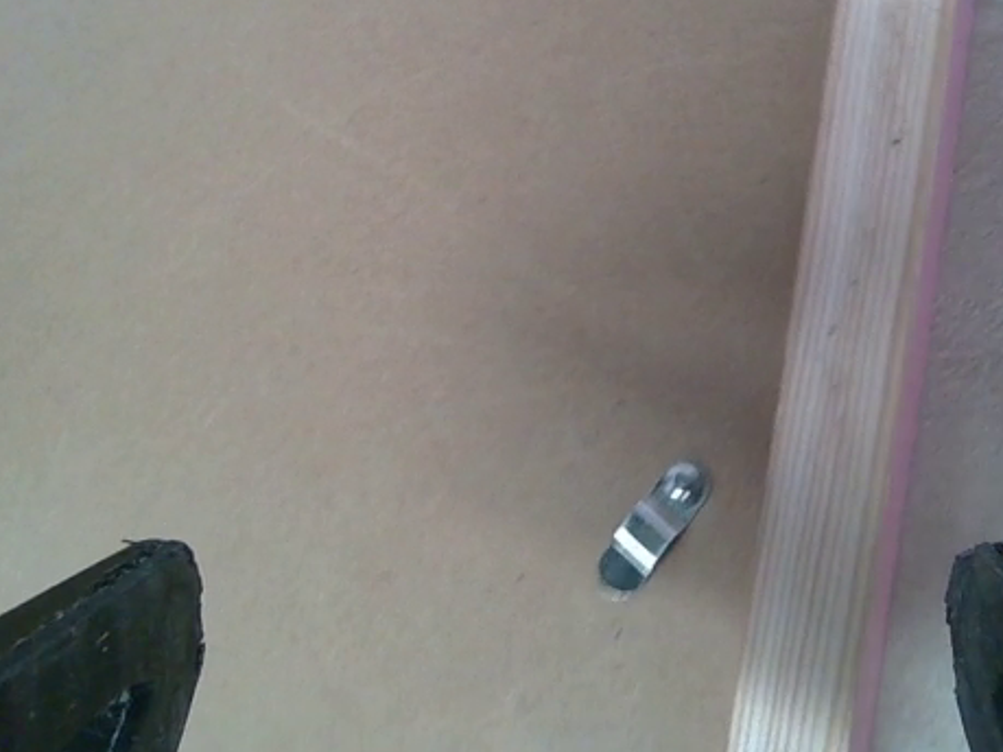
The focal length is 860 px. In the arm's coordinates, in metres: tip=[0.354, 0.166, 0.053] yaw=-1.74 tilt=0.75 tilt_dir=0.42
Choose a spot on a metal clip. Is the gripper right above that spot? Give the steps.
Metal clip: pixel (652, 527)
Where the gripper would land: (698, 544)
Gap right in the picture ~ -0.007 m
Gap up in the picture ~ 0.002 m
Picture right, in the arm's axes = (cos(yaw), sin(yaw)) = (cos(-1.74), sin(-1.74)) = (-0.168, -0.986)
Picture up, in the arm's axes = (-sin(yaw), cos(yaw)) = (0.986, -0.168)
Move = gap right * picture right + gap up * picture up = -0.007 * (-0.168, -0.986) + 0.002 * (0.986, -0.168) = (0.003, 0.007) m
New position = tip + move = (0.354, 0.166) + (0.003, 0.007) = (0.357, 0.173) m
Distance to move = sqrt(0.003**2 + 0.007**2) = 0.008 m
Lined up (within 0.02 m)? 0.008 < 0.02, so yes
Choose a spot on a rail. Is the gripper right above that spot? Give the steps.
Rail: pixel (864, 320)
Where the gripper would land: (698, 544)
Gap right in the picture ~ 0.026 m
Gap up in the picture ~ 0.033 m
Picture right, in the arm's axes = (cos(yaw), sin(yaw)) = (cos(-1.74), sin(-1.74)) = (-0.168, -0.986)
Picture up, in the arm's axes = (-sin(yaw), cos(yaw)) = (0.986, -0.168)
Move = gap right * picture right + gap up * picture up = 0.026 * (-0.168, -0.986) + 0.033 * (0.986, -0.168) = (0.028, -0.031) m
New position = tip + move = (0.354, 0.166) + (0.028, -0.031) = (0.382, 0.135) m
Distance to move = sqrt(0.028**2 + (-0.031)**2) = 0.042 m
Lined up (within 0.02 m)? 0.042 >= 0.02, so no
